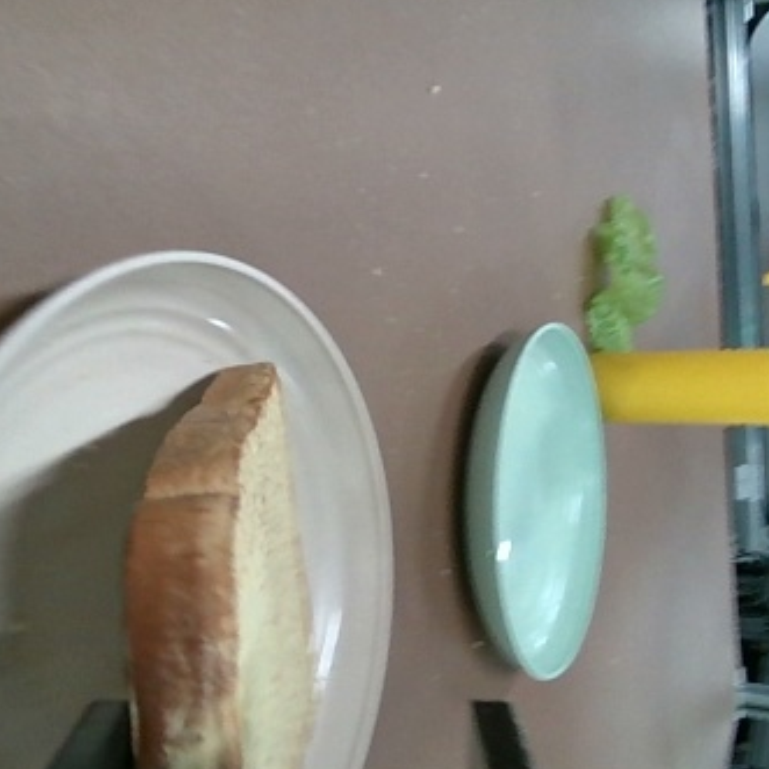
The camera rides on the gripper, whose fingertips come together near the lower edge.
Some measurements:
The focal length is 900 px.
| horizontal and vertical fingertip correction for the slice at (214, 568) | 13 mm to the left / 37 mm up |
